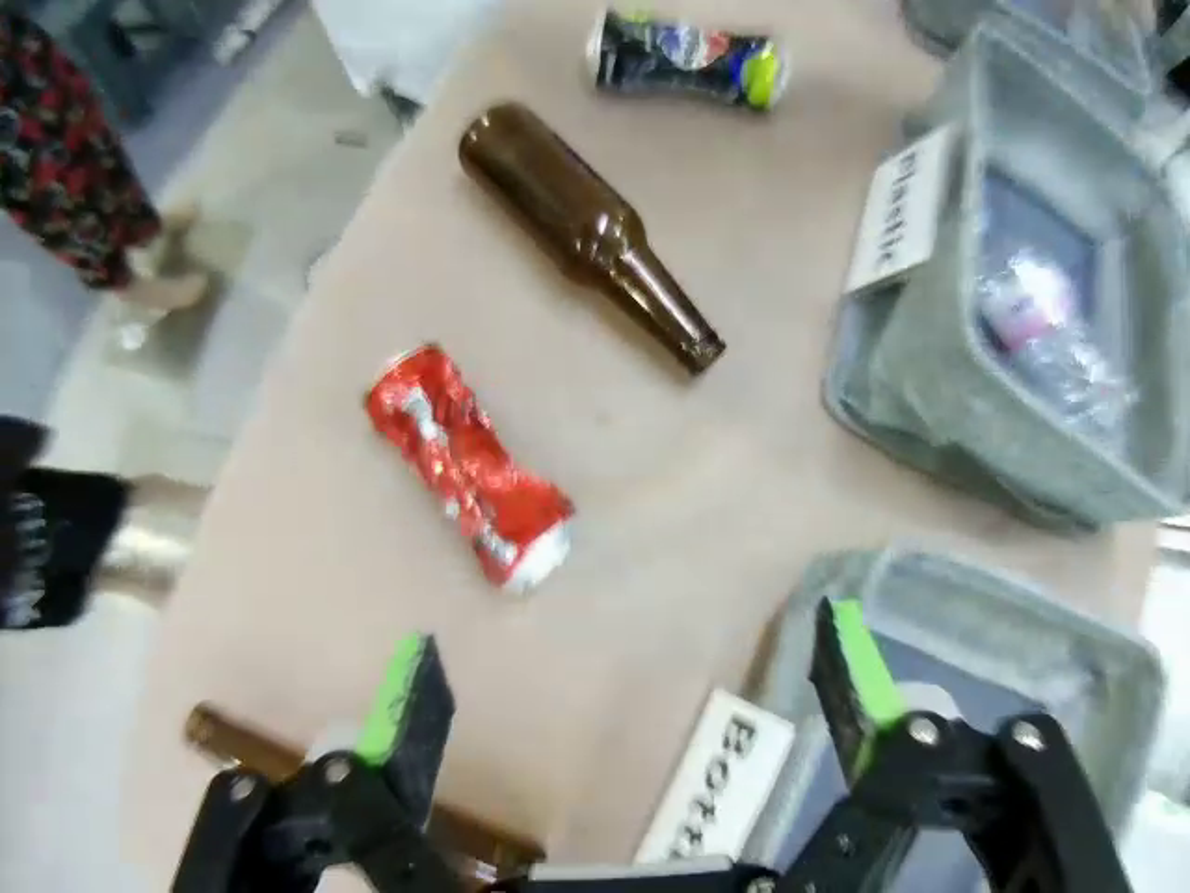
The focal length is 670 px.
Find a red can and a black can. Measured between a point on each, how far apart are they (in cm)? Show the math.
Red can: pixel (467, 467), depth ≈ 31.8 cm
Black can: pixel (687, 56), depth ≈ 38.5 cm
Offset in the image plane ≈ 29.2 cm
Depth offset = 38.5 - 31.8 = 6.7 cm
Straight-line distance = √(offset in the image plane² + depth offset²) = √(29.2² + 6.7²) = 30.0 cm
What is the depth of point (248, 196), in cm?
136.1
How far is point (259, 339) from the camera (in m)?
1.32
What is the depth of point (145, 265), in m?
1.21
